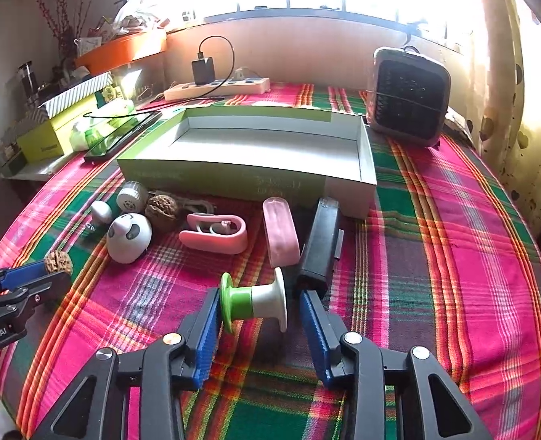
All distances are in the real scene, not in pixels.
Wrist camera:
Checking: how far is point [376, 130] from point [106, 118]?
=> approximately 460 millimeters
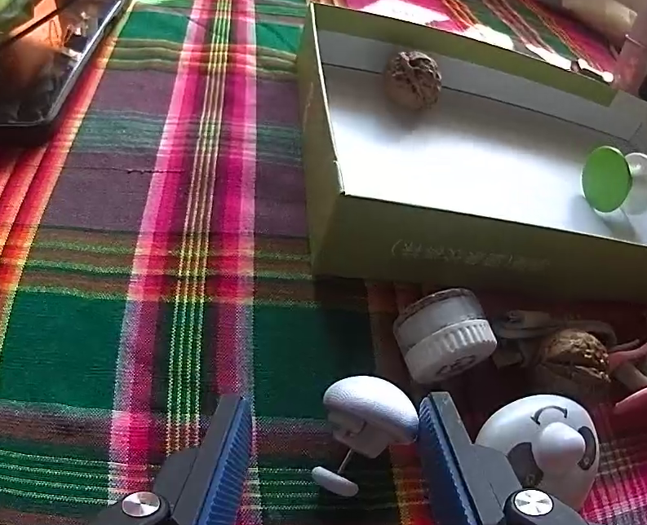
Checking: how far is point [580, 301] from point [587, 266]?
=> approximately 24 millimeters
